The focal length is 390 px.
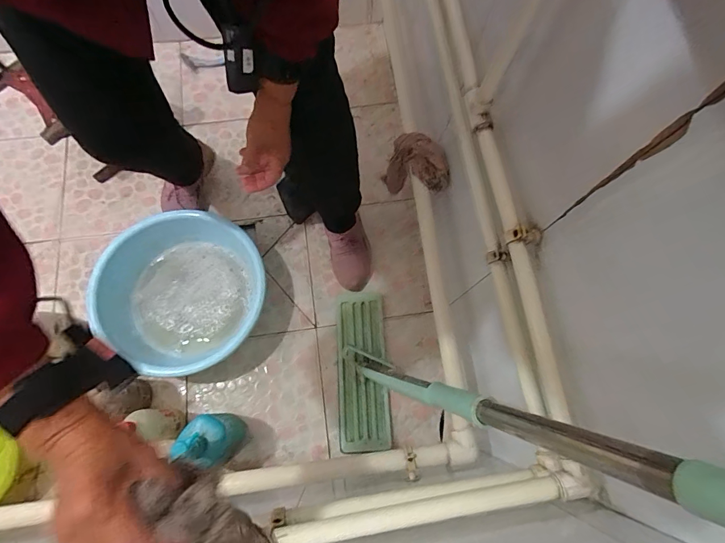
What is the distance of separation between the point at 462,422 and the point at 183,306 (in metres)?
0.654

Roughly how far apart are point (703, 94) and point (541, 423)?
0.243 meters

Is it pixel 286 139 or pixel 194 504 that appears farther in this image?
pixel 286 139

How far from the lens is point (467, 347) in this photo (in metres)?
0.745

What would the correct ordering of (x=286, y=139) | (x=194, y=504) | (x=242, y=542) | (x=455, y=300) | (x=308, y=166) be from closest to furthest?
(x=194, y=504) < (x=242, y=542) < (x=286, y=139) < (x=455, y=300) < (x=308, y=166)

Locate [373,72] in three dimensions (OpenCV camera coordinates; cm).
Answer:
(2.9, -54.9, 107.9)

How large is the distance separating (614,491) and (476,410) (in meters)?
0.163

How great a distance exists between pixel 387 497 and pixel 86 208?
97.5cm

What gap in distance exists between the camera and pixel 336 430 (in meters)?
0.850

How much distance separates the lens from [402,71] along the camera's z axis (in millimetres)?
814

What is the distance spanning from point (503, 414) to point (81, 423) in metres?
0.345

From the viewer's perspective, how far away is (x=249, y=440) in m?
0.847

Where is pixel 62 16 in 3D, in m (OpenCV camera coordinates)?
(-0.303, -0.258, 0.396)

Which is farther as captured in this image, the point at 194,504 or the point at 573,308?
the point at 573,308

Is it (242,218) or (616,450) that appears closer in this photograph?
(616,450)

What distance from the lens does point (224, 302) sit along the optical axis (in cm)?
90.0

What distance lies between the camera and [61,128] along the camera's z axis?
81.8 cm

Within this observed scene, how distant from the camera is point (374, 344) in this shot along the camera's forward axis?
0.895 meters

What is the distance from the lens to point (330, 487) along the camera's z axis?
83.3 cm

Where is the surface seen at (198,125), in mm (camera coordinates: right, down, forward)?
(-430, -384, 1029)

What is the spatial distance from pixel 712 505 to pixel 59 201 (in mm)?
1233

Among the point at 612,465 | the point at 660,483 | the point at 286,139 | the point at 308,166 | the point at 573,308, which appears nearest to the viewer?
the point at 660,483

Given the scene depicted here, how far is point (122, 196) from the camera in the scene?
989mm
